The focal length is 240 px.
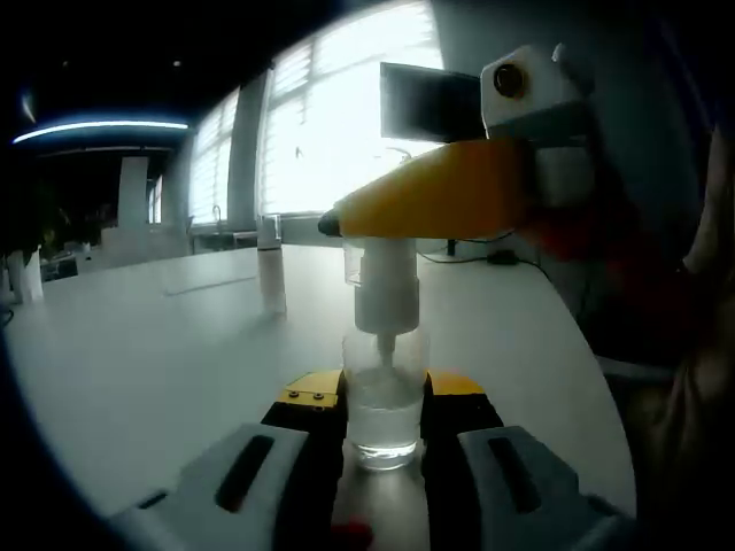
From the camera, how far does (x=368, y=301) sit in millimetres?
81

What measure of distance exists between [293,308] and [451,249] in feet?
2.839

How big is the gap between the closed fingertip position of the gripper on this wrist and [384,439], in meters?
0.047

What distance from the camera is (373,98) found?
4.388 feet

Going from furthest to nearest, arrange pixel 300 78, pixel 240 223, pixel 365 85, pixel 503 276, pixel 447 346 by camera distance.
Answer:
pixel 240 223, pixel 300 78, pixel 365 85, pixel 503 276, pixel 447 346

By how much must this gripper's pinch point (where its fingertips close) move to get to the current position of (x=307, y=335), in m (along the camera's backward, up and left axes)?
(-0.103, -0.019, 0.064)

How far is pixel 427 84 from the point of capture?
0.759 meters

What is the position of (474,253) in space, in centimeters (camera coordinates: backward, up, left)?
(-107.2, 5.9, -46.8)

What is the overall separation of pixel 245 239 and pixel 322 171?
0.738 meters

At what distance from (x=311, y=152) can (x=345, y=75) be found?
0.680 meters

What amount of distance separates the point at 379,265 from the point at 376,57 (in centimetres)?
190.4

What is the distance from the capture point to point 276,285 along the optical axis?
0.267 metres

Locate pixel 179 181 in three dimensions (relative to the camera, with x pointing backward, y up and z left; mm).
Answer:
(-3314, 1588, 3694)

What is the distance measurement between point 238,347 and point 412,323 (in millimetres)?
188

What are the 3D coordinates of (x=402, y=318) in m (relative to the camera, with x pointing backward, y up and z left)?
(-0.078, -0.017, -0.009)

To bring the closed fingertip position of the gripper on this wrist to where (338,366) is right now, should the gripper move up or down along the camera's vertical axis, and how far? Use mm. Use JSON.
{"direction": "down", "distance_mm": 28}

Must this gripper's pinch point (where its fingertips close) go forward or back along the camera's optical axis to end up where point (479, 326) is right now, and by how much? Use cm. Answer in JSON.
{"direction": "forward", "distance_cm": 11.5}

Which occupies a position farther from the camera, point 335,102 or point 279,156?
point 279,156

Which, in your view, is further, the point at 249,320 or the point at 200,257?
the point at 200,257

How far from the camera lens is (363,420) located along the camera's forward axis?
8.6 cm

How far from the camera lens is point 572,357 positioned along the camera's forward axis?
0.491ft

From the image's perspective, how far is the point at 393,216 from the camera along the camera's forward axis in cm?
6.3

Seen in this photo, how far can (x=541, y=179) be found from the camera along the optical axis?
61 millimetres

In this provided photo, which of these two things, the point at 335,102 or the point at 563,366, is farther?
the point at 335,102

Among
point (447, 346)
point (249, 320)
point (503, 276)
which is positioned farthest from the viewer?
point (503, 276)

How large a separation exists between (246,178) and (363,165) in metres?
1.447

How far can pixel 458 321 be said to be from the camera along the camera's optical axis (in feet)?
0.840
